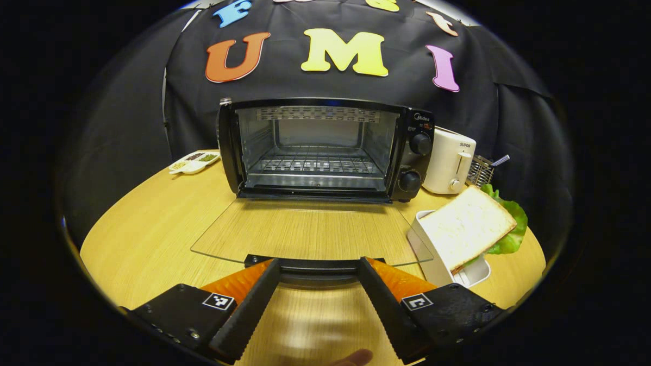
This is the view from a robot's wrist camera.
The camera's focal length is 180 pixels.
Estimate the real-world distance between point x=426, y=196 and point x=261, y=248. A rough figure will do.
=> About 330 mm.
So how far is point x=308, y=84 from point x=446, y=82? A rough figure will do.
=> About 586 mm.
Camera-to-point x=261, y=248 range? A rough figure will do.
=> About 198 mm.
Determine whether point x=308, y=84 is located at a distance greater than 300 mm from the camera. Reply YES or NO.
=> YES.
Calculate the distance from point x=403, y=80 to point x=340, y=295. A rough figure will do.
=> About 753 mm.
